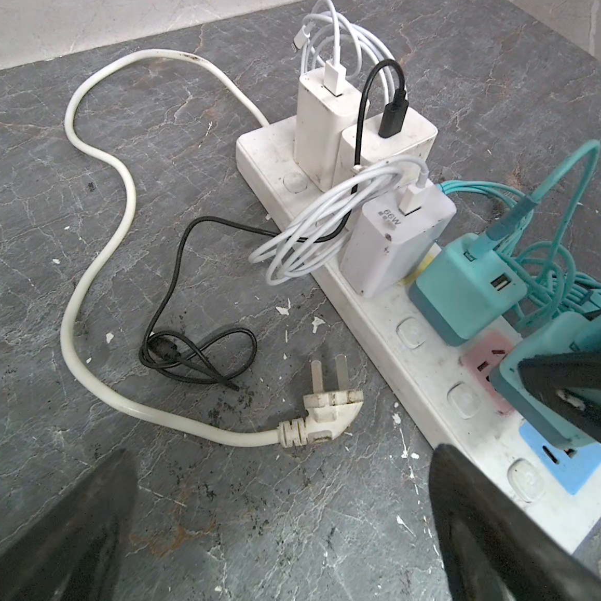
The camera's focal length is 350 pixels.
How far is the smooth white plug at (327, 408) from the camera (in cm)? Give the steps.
Real size ~ 2.9 cm
Edges: (304, 396), (353, 421)
Size in pixels = sqrt((353 - 304)**2 + (421 - 396)**2) = 55 px
Depth = focal length * real size / size in pixels = 350 * 2.9 / 55 = 18.5 cm
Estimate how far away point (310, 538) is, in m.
0.18
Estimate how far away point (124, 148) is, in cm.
30.0
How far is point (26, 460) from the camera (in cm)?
18.7
